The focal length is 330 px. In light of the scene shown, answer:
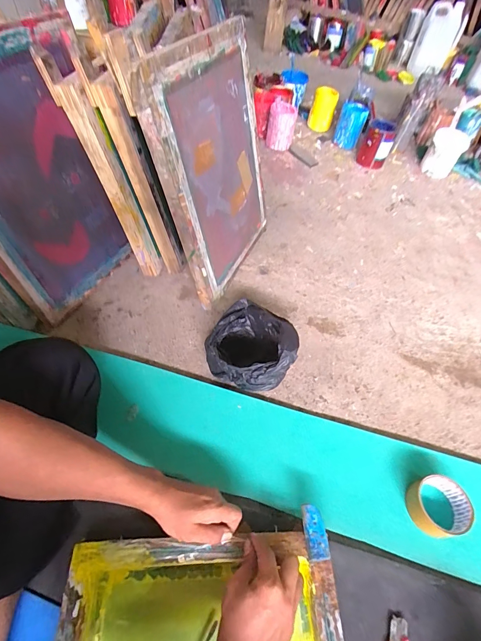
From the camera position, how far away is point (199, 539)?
446 millimetres

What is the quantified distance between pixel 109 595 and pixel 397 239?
3.457ft

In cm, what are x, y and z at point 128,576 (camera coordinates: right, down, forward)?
(-15.9, 36.2, 46.1)

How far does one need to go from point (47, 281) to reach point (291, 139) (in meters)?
0.983

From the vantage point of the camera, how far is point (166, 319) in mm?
754

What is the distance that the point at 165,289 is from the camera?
80.3 cm

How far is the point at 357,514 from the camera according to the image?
531 millimetres

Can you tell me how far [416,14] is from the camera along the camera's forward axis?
5.717 ft

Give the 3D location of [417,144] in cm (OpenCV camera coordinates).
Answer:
(71.9, -71.7, 132.4)

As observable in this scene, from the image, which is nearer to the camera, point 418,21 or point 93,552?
point 93,552

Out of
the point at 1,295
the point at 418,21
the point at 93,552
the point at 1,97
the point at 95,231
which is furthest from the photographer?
the point at 418,21

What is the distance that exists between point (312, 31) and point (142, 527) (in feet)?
8.482

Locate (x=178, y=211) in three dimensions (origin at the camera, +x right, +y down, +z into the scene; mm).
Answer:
(-113, -199, 593)

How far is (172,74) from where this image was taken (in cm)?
49.6

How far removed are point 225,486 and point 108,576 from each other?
201mm

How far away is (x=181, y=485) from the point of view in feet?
1.553

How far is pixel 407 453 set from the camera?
1.922ft

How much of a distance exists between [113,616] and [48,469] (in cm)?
23.7

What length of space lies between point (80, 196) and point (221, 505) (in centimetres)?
65.1

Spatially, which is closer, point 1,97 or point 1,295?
point 1,97

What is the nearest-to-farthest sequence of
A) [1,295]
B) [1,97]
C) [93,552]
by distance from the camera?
[93,552] < [1,97] < [1,295]

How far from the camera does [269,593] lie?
38.1 centimetres

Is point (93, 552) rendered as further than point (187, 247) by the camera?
No
